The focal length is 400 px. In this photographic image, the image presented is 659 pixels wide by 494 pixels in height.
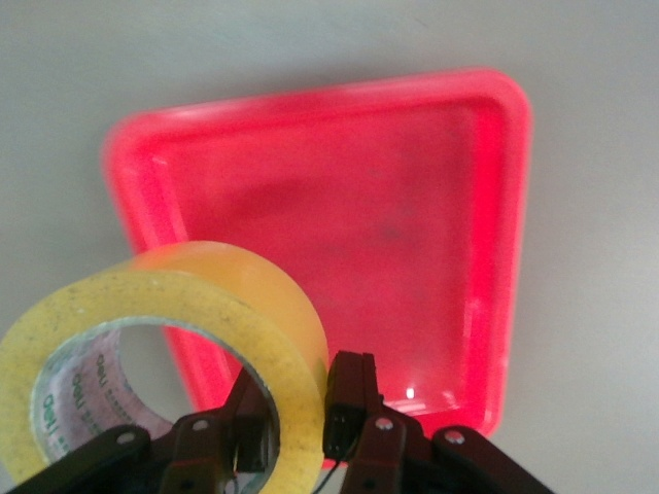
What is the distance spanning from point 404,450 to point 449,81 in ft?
0.701

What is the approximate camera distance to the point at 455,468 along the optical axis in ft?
0.311

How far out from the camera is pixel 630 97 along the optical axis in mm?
272

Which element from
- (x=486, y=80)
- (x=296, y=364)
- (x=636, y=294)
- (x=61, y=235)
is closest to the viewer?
(x=296, y=364)

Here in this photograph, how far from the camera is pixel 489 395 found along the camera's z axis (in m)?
0.351

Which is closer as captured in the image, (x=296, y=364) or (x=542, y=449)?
(x=296, y=364)

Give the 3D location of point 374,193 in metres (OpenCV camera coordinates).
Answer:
(0.030, -0.039, 0.288)

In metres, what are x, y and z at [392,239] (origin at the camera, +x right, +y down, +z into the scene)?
(0.046, -0.007, 0.305)

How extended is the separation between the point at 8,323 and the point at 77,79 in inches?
8.14

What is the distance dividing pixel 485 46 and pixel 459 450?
0.246 meters

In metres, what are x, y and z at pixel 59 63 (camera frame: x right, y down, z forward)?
(-0.166, -0.113, 0.240)

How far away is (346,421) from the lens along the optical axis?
0.375ft

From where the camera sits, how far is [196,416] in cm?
10.3

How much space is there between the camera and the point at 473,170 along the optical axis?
0.929ft

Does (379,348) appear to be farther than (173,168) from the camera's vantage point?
Yes

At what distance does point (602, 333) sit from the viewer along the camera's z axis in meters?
0.362

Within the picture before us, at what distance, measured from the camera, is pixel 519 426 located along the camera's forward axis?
408mm

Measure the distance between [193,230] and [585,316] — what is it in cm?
34.1

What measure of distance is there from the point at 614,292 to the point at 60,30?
1.483ft

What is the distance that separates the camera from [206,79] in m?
0.249

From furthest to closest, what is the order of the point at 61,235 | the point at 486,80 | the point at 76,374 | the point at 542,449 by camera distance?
1. the point at 542,449
2. the point at 61,235
3. the point at 486,80
4. the point at 76,374

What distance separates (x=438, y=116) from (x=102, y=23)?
21.4cm

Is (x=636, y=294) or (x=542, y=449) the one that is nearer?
(x=636, y=294)
